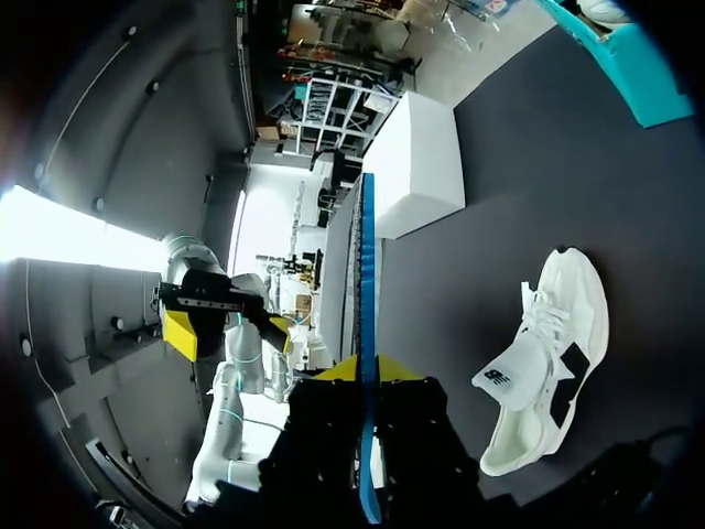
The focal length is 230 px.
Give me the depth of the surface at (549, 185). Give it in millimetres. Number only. 256
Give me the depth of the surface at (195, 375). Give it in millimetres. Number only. 3501
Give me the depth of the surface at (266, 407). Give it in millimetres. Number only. 3979
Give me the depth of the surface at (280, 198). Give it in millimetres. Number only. 4328
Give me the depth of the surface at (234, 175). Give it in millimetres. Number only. 3986
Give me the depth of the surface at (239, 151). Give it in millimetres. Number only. 3951
